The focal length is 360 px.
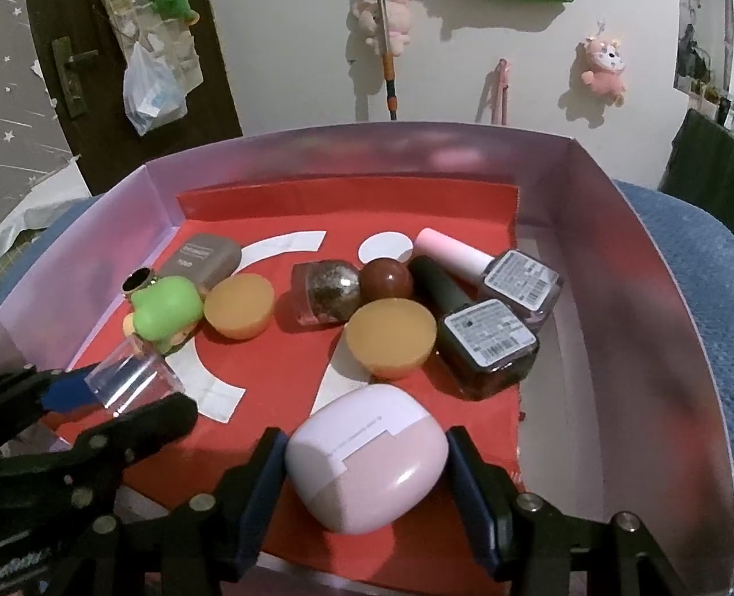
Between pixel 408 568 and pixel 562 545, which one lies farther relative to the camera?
pixel 408 568

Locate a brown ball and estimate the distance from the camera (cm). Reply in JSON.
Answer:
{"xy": [388, 280], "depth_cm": 16.2}

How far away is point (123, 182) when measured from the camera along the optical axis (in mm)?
217

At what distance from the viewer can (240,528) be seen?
6.4 centimetres

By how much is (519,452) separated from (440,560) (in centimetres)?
5.1

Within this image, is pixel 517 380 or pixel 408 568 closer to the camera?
pixel 408 568

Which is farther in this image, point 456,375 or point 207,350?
point 207,350

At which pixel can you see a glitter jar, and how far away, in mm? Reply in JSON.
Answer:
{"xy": [326, 291], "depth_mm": 162}

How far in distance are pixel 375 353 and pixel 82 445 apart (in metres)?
0.114

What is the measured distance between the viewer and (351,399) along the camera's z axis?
11.5 centimetres

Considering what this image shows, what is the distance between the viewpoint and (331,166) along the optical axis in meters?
0.221

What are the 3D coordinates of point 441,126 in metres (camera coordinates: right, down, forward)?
(0.043, -0.102, 0.188)

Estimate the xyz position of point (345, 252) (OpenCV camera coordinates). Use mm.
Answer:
(-13, -28, 214)

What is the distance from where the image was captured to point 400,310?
150 mm

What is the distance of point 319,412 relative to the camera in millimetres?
114

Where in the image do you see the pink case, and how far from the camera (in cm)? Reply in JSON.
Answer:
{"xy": [366, 458], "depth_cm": 9.5}

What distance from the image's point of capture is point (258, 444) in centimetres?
9.9

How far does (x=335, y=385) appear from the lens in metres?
0.148

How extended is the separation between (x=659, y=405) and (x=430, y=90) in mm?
1315

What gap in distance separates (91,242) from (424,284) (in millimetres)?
228
